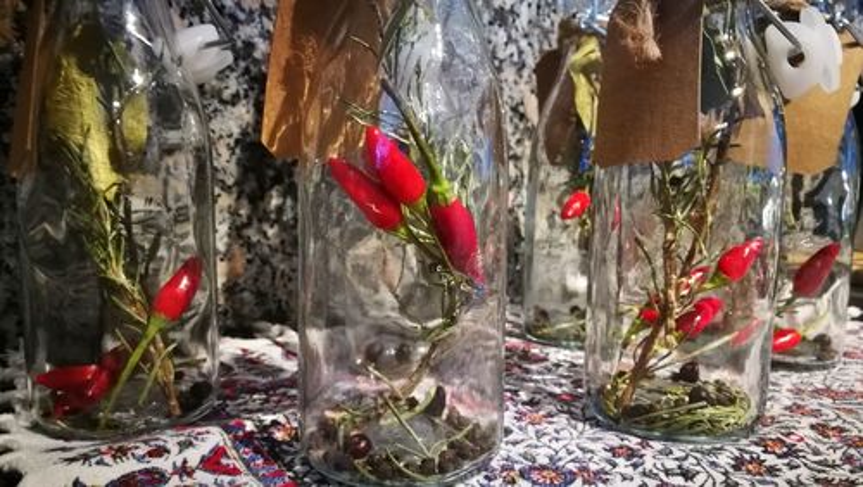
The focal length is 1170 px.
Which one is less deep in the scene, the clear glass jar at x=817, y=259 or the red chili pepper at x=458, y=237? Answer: Pretty sure it's the red chili pepper.
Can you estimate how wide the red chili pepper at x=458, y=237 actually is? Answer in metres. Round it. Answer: Around 0.01 m across.
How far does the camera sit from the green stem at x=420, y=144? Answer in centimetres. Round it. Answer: Its depth is about 35 cm.
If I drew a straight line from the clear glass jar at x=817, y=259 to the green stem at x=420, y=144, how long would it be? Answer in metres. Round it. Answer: Approximately 0.20 m.
